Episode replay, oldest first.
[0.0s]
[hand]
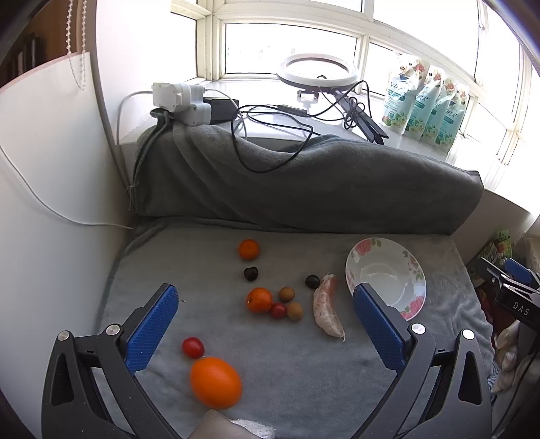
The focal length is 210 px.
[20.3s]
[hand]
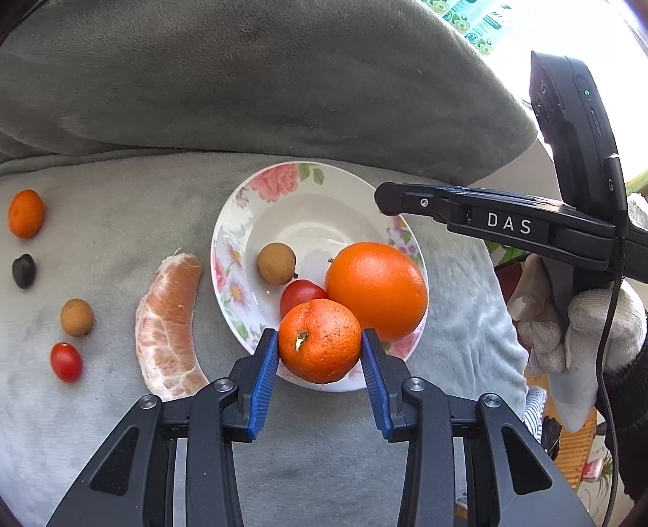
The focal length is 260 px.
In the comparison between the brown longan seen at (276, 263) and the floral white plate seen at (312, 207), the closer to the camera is the brown longan.
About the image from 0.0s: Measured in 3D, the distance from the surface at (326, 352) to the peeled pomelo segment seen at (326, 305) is 3.0 in.
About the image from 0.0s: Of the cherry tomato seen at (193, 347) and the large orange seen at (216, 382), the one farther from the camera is the cherry tomato.
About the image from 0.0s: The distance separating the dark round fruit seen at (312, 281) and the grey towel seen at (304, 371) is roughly 6.0 in.
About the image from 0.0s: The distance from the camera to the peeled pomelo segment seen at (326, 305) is 11.6 in.
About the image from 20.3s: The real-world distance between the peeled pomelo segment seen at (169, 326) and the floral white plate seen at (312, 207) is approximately 5.8 in.
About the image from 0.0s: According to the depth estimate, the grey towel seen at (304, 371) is 9.6 in from the camera.
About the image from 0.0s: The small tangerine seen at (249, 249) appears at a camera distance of 14.3 in.
